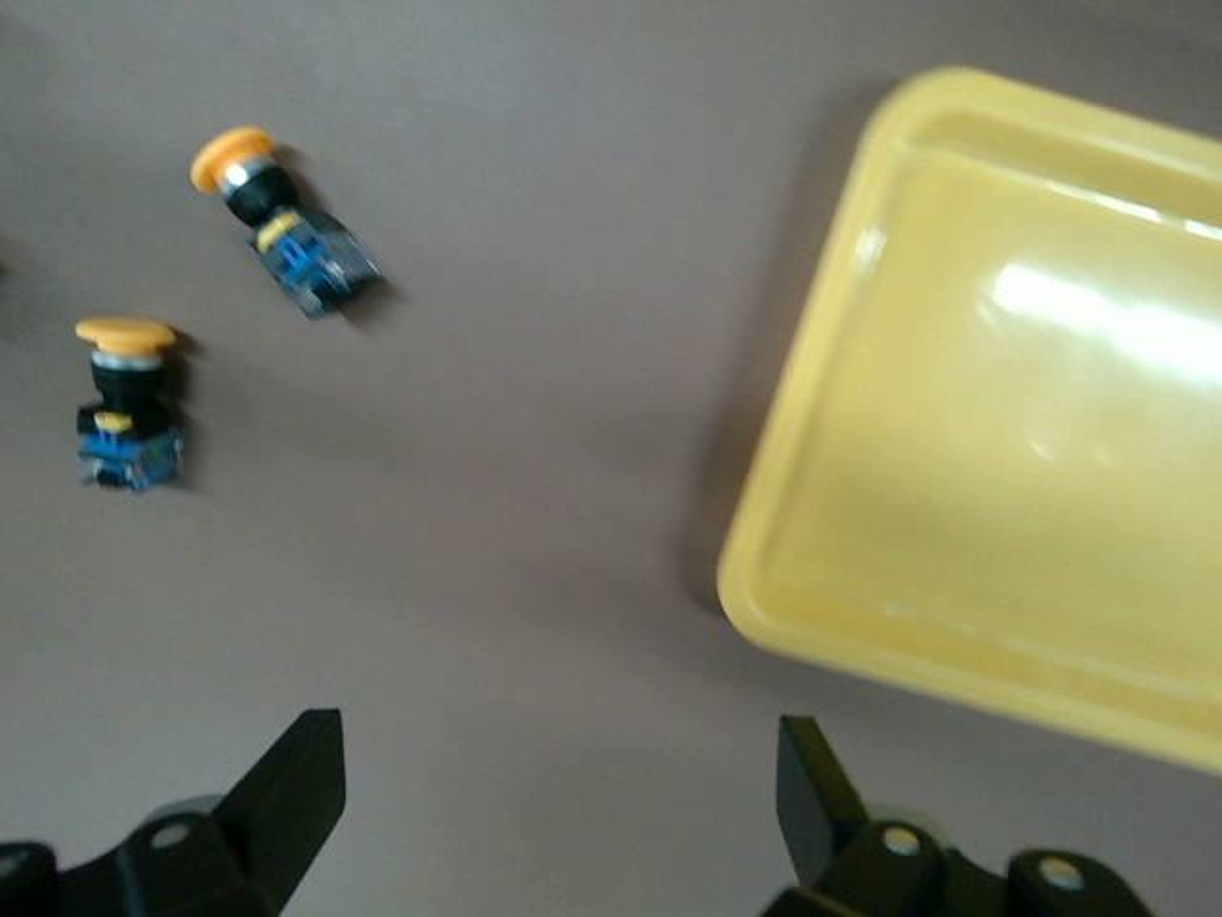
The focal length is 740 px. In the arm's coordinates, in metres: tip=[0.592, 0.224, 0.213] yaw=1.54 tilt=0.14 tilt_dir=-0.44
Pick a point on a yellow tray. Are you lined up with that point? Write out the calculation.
Yellow tray: pixel (978, 520)
Where the gripper would land: (613, 478)
Offset right in the picture ~ 0.182 m
Offset up in the picture ~ -0.021 m
Picture right, in the arm's axes = (cos(yaw), sin(yaw)) = (cos(1.54), sin(1.54)) = (0.031, 1.000)
Picture up, in the arm's axes = (-sin(yaw), cos(yaw)) = (-1.000, 0.031)
Move = offset right * picture right + offset up * picture up = 0.182 * (0.031, 1.000) + (-0.021) * (-1.000, 0.031) = (0.027, 0.181) m
Goal = tip + move = (0.592, 0.224) + (0.027, 0.181) = (0.619, 0.405) m
Distance to move = sqrt(0.027**2 + 0.181**2) = 0.183 m
Lined up (within 0.02 m)? 0.183 >= 0.02, so no
